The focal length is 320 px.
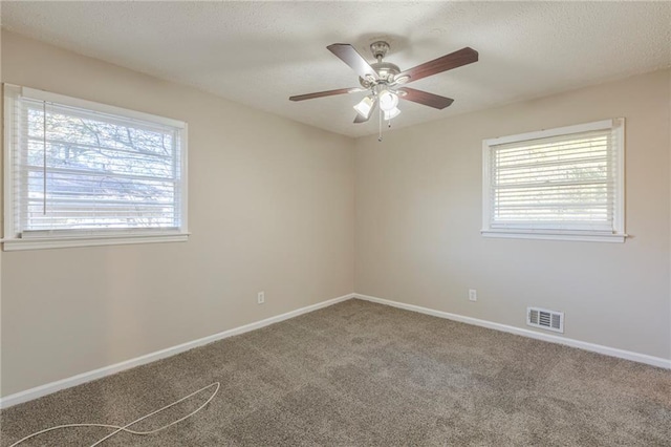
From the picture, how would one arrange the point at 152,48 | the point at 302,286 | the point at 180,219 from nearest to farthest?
the point at 152,48, the point at 180,219, the point at 302,286

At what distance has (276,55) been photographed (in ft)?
7.50

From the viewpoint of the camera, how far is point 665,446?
1.70 metres

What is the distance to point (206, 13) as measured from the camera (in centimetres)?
183

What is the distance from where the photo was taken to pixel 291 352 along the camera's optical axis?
2852 mm

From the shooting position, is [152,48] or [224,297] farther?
[224,297]

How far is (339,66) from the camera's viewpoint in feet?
7.97

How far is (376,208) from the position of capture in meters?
4.43

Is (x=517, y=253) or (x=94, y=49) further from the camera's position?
(x=517, y=253)

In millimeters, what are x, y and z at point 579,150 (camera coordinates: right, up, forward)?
(2219, 663, 2906)

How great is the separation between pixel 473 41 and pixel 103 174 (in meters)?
2.80

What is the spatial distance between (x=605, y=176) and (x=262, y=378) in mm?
3321

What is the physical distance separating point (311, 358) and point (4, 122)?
2.69m

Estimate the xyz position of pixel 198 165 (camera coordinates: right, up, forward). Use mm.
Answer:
(-1264, 538, 2949)

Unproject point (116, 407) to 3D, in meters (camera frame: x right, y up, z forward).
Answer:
(-1.39, -1.17, 2.04)

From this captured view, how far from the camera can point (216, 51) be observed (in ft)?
7.43

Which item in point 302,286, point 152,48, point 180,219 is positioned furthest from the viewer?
point 302,286

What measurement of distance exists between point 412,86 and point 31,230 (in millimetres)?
3046

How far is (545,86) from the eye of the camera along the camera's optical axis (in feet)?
9.26

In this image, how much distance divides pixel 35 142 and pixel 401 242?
360 cm

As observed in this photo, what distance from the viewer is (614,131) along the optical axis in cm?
272

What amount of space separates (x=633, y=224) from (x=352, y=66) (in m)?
2.68

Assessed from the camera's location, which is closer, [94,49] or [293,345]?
[94,49]
